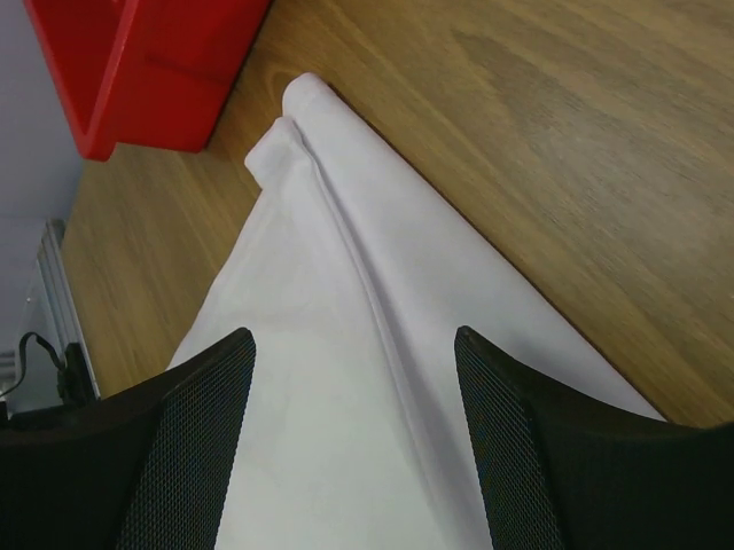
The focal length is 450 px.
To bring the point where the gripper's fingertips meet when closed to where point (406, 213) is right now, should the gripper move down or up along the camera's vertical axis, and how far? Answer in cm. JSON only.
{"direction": "up", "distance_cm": 4.8}

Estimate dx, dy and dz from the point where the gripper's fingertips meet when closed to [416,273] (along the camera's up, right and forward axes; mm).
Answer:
(21, 27, 52)

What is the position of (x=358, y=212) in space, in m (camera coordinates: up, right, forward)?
(0.032, -0.006, 0.222)

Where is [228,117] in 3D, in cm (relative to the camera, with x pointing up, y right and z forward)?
(11.0, -9.7, 30.9)

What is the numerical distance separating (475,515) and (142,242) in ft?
1.17

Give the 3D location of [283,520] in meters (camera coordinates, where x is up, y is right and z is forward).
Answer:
(-0.143, -0.051, 0.263)

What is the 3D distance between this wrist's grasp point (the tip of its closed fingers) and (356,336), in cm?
7.6

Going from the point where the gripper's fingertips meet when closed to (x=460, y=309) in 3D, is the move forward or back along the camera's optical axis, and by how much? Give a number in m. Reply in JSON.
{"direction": "forward", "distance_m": 0.036}

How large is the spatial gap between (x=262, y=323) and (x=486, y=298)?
0.499 feet

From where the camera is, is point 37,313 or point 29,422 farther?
point 37,313

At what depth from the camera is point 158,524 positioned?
82 millimetres

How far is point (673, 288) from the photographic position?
138mm

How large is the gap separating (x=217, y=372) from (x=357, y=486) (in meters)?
0.14

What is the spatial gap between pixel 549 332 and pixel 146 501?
0.443 feet

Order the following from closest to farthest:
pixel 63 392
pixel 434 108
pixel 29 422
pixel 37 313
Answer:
pixel 434 108 → pixel 29 422 → pixel 63 392 → pixel 37 313

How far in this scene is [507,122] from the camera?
0.17 m

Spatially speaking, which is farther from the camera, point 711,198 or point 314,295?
point 314,295

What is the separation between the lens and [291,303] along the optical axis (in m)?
0.26

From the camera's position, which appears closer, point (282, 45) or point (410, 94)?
point (410, 94)

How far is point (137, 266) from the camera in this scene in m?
0.41

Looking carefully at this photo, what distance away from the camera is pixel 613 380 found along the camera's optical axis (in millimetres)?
147

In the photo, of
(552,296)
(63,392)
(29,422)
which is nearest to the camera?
(552,296)

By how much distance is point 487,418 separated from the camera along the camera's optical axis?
10.7cm

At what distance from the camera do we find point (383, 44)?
21.6cm

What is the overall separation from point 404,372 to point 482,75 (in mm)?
130

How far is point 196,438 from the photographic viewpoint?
9.9 cm

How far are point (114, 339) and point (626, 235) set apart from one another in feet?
1.52
